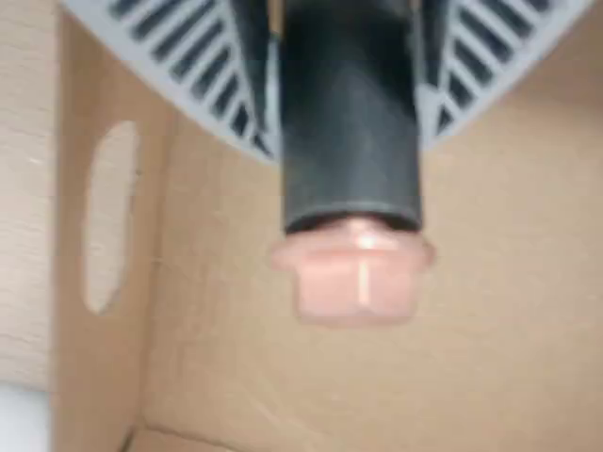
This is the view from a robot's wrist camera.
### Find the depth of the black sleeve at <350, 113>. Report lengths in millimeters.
109 mm

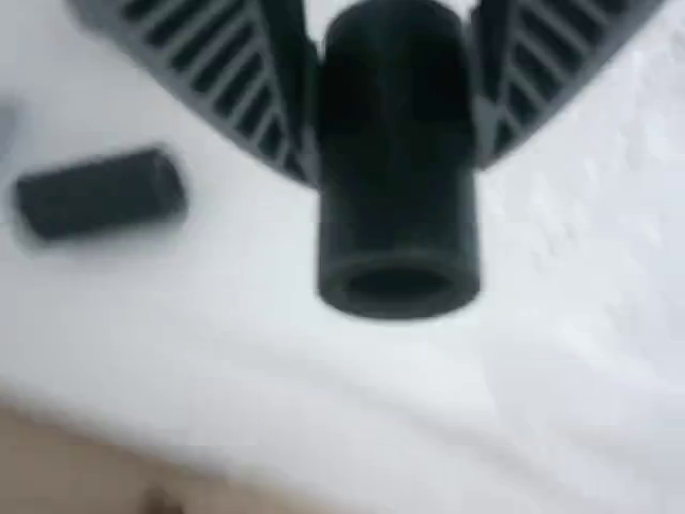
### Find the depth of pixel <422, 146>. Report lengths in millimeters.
109 mm

